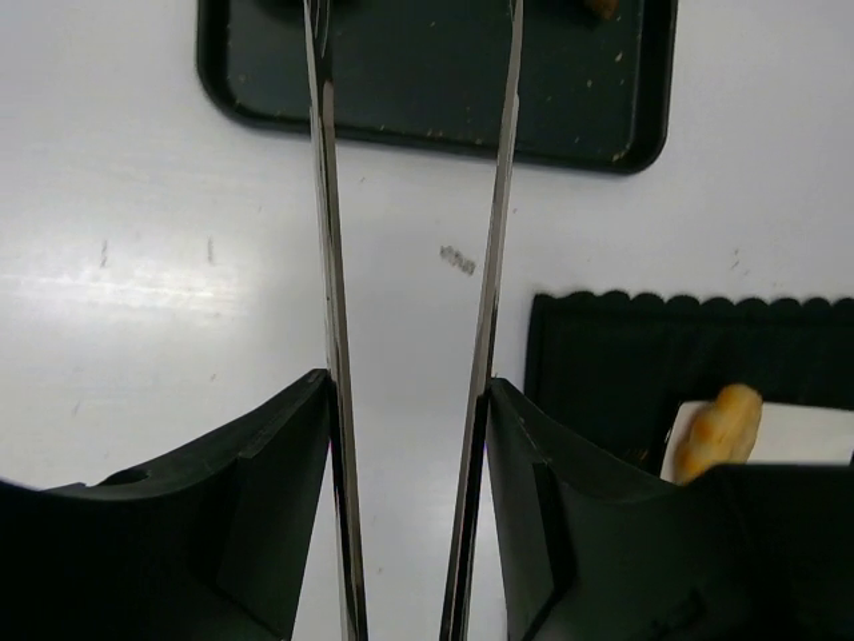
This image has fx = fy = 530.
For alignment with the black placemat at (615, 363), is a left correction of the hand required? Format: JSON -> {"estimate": false}
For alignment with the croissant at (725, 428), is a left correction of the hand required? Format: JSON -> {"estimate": false}
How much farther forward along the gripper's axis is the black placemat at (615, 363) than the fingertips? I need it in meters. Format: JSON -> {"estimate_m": 0.168}
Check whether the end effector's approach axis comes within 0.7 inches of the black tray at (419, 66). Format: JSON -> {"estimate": false}
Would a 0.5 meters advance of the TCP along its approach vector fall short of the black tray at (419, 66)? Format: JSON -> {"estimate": false}
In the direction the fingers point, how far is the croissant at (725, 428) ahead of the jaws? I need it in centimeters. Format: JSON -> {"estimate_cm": 11.3}
